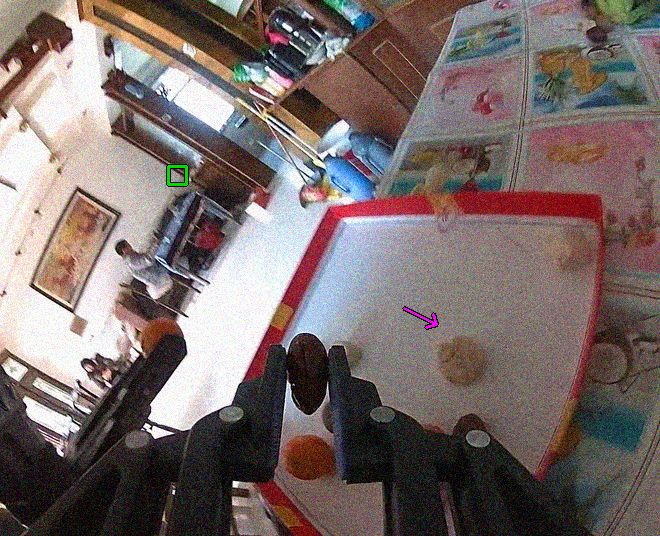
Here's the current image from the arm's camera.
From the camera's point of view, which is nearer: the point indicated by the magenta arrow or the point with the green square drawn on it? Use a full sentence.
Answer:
Of the two, the point indicated by the magenta arrow and the point with the green square drawn on it, the one nearest the camera is the point indicated by the magenta arrow.
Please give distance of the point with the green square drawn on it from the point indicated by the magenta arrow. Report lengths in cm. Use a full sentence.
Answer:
The vector from the point with the green square drawn on it to the point indicated by the magenta arrow has a length of 505.2 centimetres.
